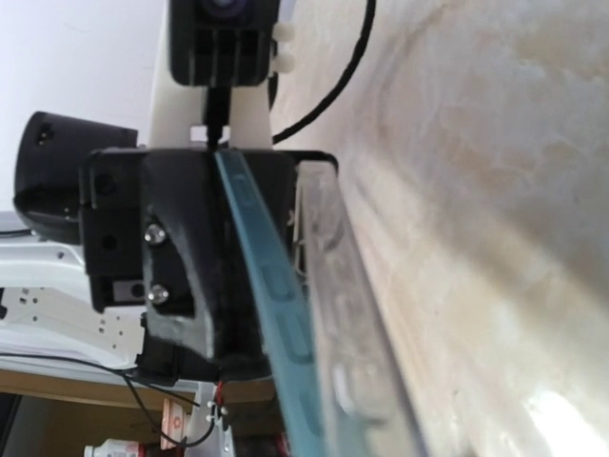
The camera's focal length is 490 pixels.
(1) I'd like the distance from the camera to the point at (556, 169). (in cm) Digits only.
Solution: 14.9
(2) The point at (197, 214) is how far from the camera, in cm? Digits only.
Solution: 12.9
(3) What's nearer the camera in this picture, the point at (454, 122) or the point at (529, 242)?
Solution: point at (529, 242)
(4) If I'm looking through this camera, how far away is the point at (444, 164), in cm? Digits only.
Solution: 21.7
(5) Using depth, how far is the point at (444, 164) from the point at (314, 123), in cm? Digits only.
Solution: 23.4
(6) Let me know the depth of the point at (588, 355). (in cm) Digits only.
Solution: 12.5
(7) Depth reading at the point at (314, 123), in cm? Digits only.
Solution: 43.5
